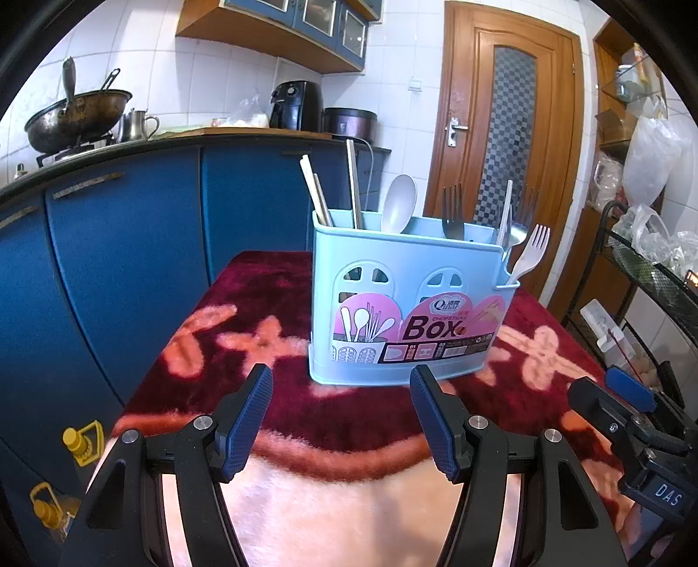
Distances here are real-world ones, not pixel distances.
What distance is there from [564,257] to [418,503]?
159.6cm

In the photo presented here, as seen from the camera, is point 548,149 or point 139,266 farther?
point 548,149

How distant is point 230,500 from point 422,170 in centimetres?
164.7

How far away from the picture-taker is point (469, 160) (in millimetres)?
1231

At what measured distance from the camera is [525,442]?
0.063m

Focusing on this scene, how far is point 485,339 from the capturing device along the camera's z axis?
23.8 cm

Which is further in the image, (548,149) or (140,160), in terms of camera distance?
(548,149)

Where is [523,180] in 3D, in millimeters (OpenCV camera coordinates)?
(994, -652, 1141)

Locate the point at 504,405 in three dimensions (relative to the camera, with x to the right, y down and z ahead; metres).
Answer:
(0.154, 0.102, 0.209)

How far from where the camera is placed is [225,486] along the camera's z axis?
12.9 cm

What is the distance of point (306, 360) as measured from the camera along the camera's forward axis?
0.257 meters

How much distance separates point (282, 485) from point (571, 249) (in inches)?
62.86

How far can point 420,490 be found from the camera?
0.463 feet

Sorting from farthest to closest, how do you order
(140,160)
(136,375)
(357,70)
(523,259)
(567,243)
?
(357,70) → (567,243) → (136,375) → (140,160) → (523,259)

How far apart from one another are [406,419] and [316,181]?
20.6 centimetres

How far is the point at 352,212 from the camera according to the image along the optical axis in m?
0.216

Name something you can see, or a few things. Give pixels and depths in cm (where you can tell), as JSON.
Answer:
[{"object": "wooden door", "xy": [502, 144], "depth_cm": 110.5}, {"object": "light blue utensil box", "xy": [406, 305], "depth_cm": 19.6}, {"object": "wok", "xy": [76, 118]}, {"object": "red plush cloth", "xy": [262, 305], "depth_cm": 33.2}, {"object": "white spoon", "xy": [399, 210], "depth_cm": 21.1}, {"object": "white plastic fork", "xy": [530, 253], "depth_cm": 21.6}]

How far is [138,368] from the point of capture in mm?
513
